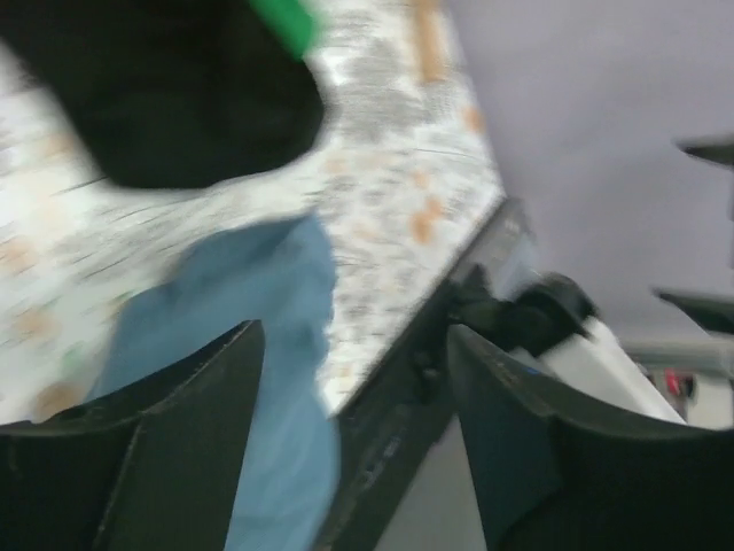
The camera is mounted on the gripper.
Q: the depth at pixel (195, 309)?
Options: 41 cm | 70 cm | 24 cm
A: 24 cm
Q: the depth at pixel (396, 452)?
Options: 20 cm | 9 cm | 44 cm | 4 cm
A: 44 cm
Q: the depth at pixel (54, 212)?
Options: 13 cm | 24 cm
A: 24 cm
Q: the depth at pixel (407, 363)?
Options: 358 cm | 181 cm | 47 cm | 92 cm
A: 47 cm
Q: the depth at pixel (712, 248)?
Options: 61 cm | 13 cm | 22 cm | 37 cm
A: 61 cm
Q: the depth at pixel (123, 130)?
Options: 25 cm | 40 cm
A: 25 cm
